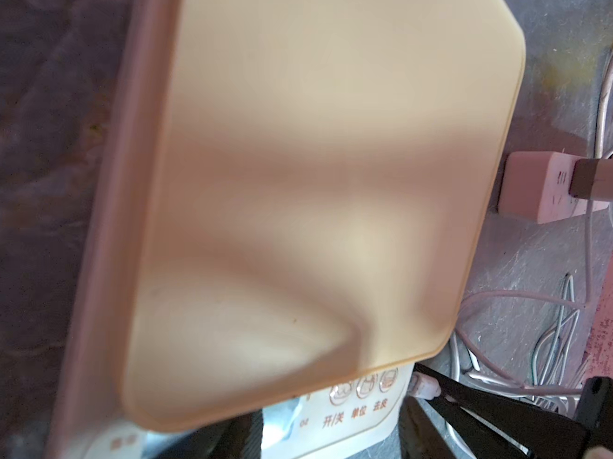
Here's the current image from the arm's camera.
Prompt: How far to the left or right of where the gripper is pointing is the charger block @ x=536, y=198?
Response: Should be 13.4 centimeters right.

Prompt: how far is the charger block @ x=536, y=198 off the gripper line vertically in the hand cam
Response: Shift 1.7 centimeters up to line up.

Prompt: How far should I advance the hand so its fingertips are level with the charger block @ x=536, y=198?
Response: Approx. 12.9 centimeters.

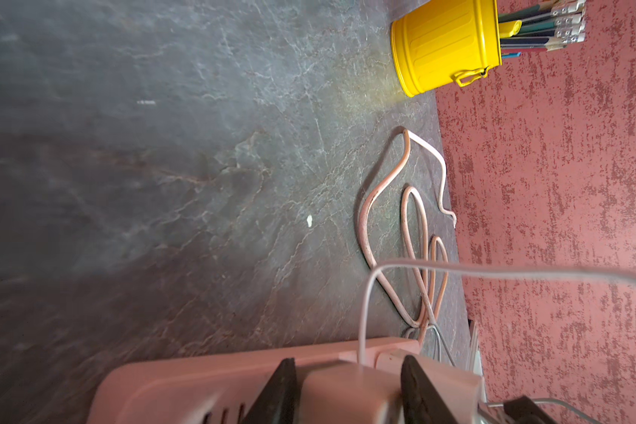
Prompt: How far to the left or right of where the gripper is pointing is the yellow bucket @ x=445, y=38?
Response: Should be 11.3 centimeters right.

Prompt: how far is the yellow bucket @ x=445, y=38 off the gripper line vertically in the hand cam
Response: Shift 13.5 centimeters up to line up.

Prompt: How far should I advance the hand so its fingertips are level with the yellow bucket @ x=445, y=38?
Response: Approx. 29.1 centimeters.

